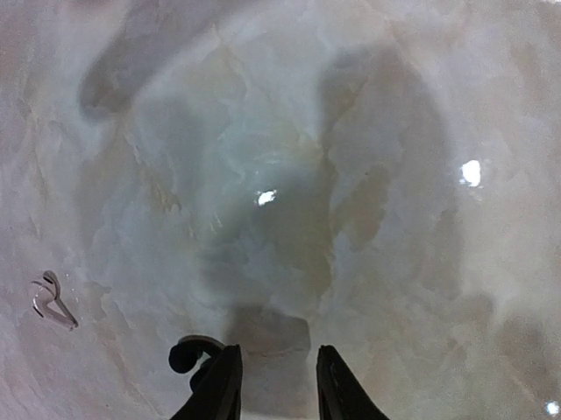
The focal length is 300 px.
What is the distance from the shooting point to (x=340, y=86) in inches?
3.61

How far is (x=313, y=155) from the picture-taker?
0.096 m

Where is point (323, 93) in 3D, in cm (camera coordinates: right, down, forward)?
(1.5, -3.7, 9.3)

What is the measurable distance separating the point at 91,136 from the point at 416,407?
188 millimetres

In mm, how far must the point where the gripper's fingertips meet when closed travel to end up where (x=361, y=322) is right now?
34

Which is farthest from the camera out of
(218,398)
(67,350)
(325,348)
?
(67,350)

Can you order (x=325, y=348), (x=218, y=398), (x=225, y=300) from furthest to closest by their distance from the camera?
(x=225, y=300) → (x=325, y=348) → (x=218, y=398)

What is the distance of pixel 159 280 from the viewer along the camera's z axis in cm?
11.2

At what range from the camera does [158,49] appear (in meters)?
0.098

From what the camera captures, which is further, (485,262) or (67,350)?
(67,350)

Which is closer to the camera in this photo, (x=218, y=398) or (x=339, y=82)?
(x=218, y=398)

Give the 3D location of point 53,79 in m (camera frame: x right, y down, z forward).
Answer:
(-0.108, -0.061, 0.106)

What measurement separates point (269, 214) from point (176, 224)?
0.117 feet

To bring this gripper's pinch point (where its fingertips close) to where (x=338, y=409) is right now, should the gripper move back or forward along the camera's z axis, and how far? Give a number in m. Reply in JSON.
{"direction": "back", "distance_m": 0.034}

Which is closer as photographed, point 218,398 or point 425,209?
point 218,398

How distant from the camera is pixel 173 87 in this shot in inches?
3.91

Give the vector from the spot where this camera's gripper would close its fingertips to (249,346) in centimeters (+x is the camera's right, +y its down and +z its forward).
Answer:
(-1.2, 0.4, 1.8)

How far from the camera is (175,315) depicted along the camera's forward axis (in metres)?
0.113

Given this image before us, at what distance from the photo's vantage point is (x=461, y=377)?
0.330ft

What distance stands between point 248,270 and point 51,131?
4.46 inches

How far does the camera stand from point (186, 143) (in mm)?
102

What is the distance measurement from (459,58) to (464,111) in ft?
0.065

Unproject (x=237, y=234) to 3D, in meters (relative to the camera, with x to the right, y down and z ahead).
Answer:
(-0.014, 0.010, 0.104)

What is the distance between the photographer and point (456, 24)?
82 mm

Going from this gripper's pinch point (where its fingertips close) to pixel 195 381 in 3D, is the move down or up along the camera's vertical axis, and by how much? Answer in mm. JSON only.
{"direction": "down", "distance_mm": 27}

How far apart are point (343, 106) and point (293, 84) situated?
0.018m

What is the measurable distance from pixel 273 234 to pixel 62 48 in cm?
13.3
